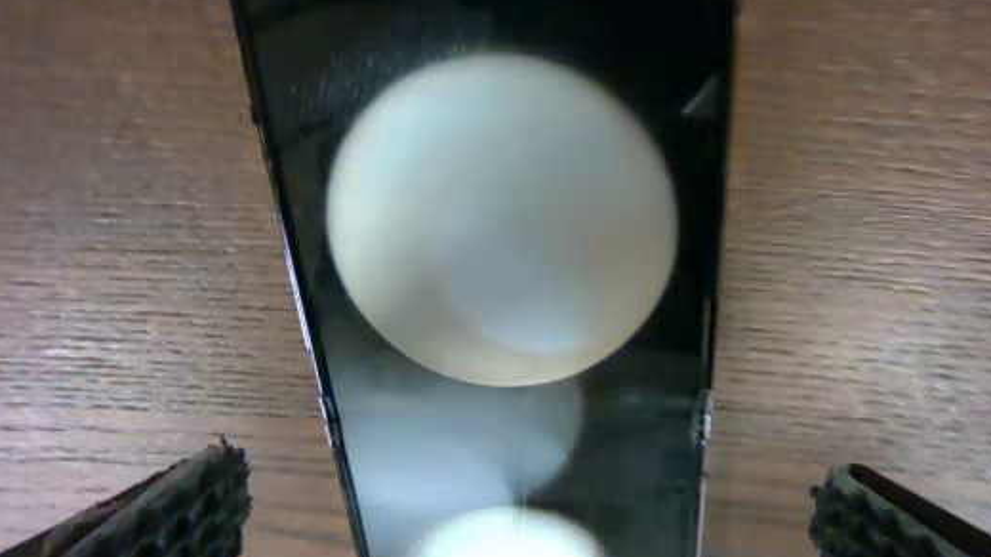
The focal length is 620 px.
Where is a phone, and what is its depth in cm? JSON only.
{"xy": [525, 485], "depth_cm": 12.4}
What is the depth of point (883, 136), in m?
0.10
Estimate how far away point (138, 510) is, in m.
0.07
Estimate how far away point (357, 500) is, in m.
0.13
